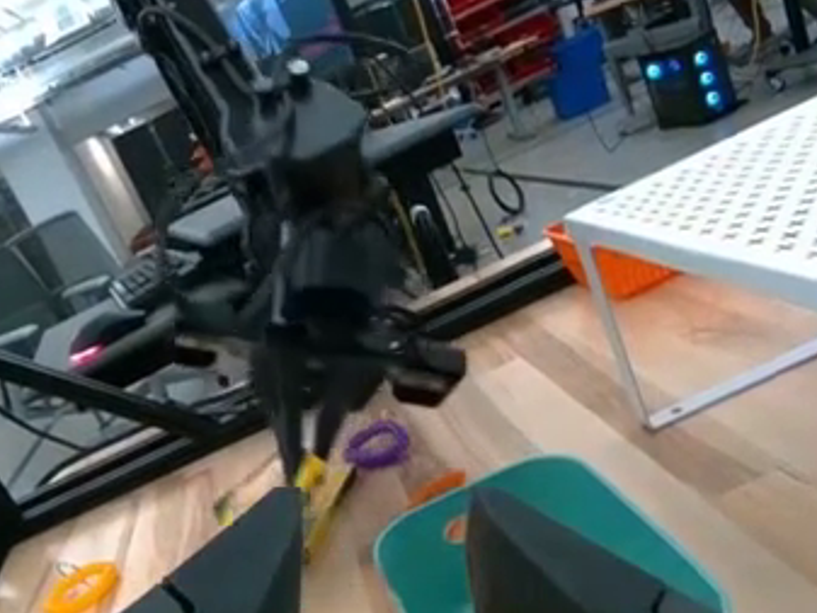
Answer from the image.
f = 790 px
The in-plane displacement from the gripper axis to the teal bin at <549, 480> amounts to 9.7 cm to the right and 11.1 cm down.
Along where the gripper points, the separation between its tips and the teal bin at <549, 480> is 22.6 cm.
